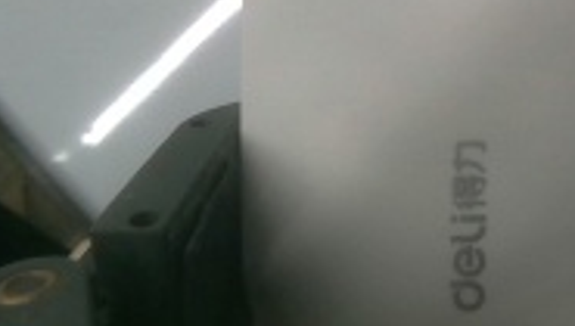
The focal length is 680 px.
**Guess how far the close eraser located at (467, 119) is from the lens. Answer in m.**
Maybe 0.087 m.

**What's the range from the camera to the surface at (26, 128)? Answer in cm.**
Estimated at 12.8 cm.

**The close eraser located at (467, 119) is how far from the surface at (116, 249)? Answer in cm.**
4.6 cm

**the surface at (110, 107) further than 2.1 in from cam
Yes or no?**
Yes

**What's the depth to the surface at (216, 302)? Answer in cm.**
The surface at (216, 302) sits about 8.2 cm away.

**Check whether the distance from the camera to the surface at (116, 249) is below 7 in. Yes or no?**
Yes

